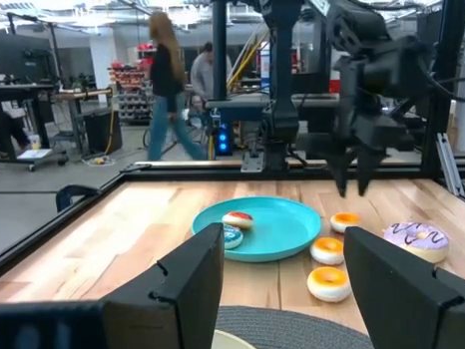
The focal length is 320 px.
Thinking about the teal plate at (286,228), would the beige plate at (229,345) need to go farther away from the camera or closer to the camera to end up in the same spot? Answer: Farther
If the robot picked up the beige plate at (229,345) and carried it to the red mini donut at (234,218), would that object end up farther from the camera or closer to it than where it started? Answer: Farther
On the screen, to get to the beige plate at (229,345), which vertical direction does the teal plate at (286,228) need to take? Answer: Down
